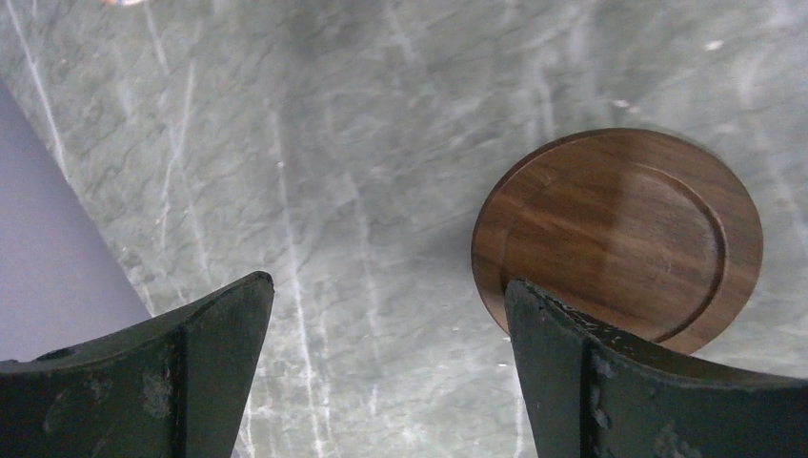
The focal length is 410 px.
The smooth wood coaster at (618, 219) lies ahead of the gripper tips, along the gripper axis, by 0.9 cm.
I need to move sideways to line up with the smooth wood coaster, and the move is 7.8 cm right.
